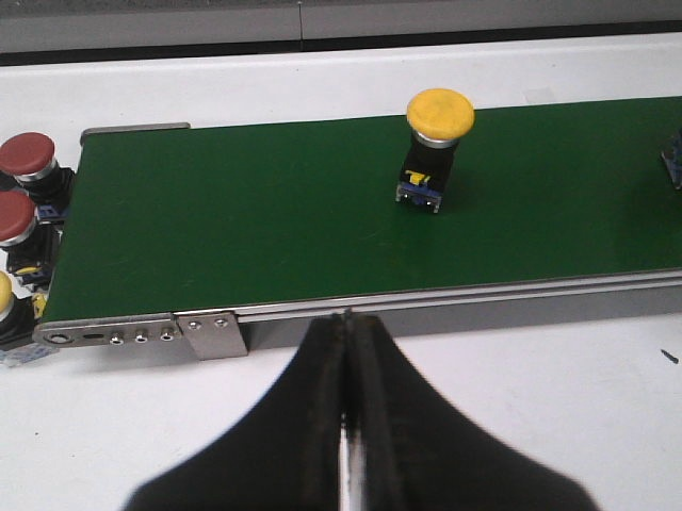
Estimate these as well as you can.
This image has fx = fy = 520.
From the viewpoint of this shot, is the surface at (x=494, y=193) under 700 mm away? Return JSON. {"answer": true}
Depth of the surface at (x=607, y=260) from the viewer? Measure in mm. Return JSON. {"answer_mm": 325}
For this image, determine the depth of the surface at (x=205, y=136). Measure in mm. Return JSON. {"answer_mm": 381}
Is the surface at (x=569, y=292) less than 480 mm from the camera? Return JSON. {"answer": true}
